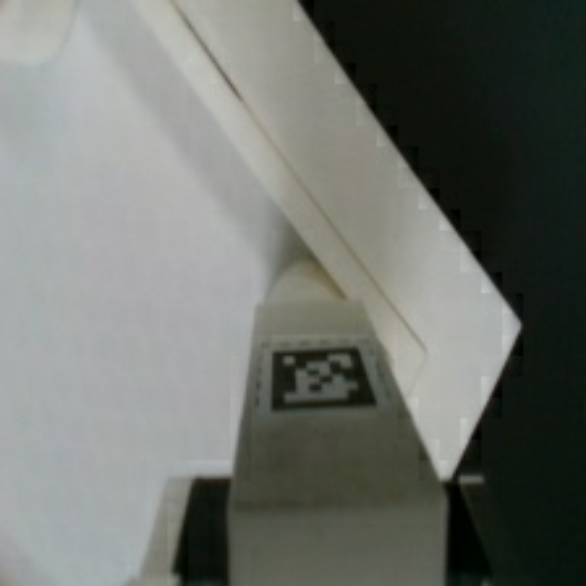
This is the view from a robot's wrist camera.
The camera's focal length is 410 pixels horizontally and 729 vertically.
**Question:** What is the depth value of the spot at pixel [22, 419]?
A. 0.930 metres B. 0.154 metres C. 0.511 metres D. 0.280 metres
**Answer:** B

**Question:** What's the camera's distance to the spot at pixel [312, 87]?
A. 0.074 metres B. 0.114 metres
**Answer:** B

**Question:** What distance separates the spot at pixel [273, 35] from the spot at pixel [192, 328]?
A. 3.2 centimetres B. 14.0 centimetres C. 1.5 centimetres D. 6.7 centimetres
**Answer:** D

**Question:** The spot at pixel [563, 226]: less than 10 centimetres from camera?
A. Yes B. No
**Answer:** B

